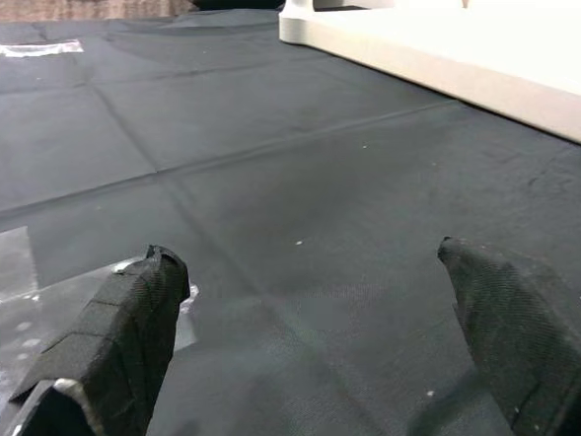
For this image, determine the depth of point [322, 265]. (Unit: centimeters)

about 20.0 centimeters

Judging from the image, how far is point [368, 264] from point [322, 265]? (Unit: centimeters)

about 2.3 centimeters

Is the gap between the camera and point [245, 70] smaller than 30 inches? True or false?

true

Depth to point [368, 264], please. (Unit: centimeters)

about 20.2 centimeters

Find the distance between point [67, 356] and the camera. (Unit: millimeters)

about 62 millimeters

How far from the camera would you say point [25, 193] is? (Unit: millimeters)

about 239 millimeters

